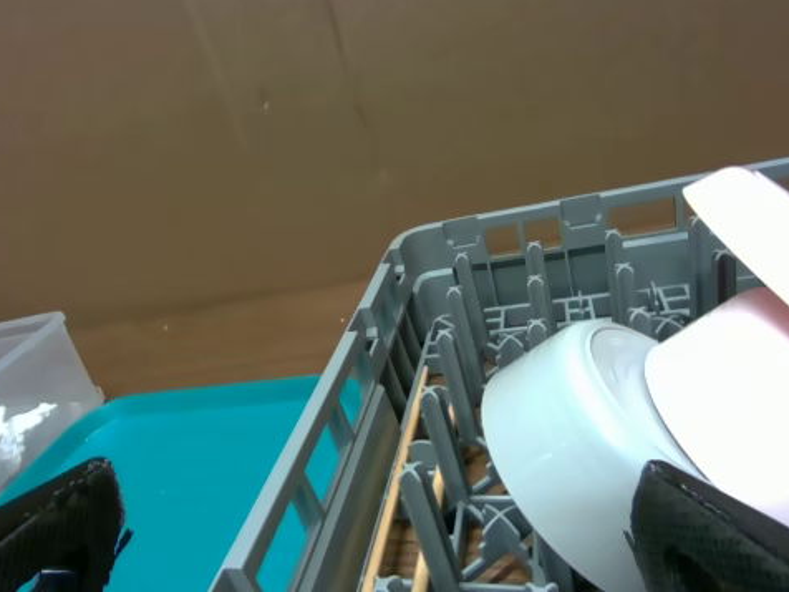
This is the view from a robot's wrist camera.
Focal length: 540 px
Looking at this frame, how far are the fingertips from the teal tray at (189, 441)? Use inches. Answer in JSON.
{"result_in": 15.7}
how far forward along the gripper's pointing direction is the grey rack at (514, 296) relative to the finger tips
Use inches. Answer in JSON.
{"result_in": 13.1}
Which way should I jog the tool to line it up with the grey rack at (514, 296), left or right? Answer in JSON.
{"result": "right"}
